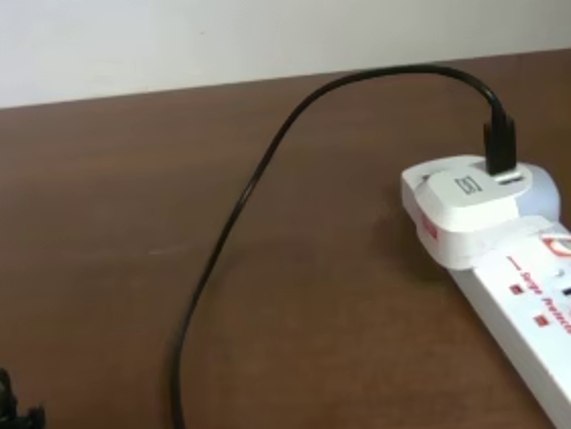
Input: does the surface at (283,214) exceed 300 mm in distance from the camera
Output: Yes
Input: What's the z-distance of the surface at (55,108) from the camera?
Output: 62.5 cm
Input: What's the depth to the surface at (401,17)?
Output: 58.0 cm
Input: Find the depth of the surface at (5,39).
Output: 60.0 cm
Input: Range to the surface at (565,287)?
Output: 30.5 cm
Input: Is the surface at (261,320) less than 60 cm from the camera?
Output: Yes
